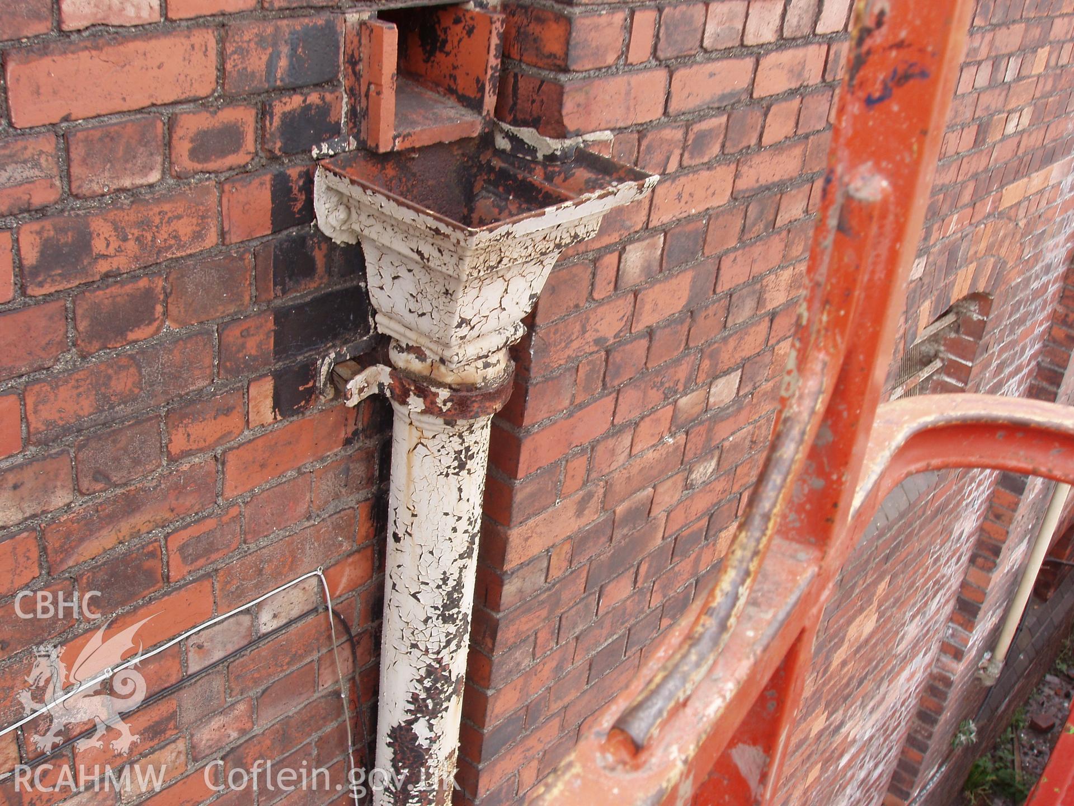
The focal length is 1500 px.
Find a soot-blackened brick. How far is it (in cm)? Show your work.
Location: (281, 54)
Edges: (225, 65), (339, 43)
Size in the image = sqrt((339 - 225)^2 + (65 - 43)^2) = 116 px
Real size ≈ 11.9 cm
Distance from the camera = focal length * real size / size in the image = 1500 * 11.9 / 116 = 153.9 cm
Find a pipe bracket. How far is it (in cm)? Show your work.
Location: (420, 391)
Edges: (332, 378), (506, 402)
Size in the image = sqrt((506 - 332)^2 + (402 - 378)^2) = 176 px
Real size ≈ 20.3 cm
Distance from the camera = focal length * real size / size in the image = 1500 * 20.3 / 176 = 173.0 cm
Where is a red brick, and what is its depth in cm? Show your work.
Location: (117, 239)
Edges: (23, 265), (214, 211)
Size in the image = sqrt((214 - 23)^2 + (265 - 211)^2) = 198 px
Real size ≈ 19.5 cm
Distance from the camera = focal length * real size / size in the image = 1500 * 19.5 / 198 = 147.7 cm
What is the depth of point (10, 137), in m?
1.37
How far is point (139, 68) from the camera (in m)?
1.43
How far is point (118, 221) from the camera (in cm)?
147.0
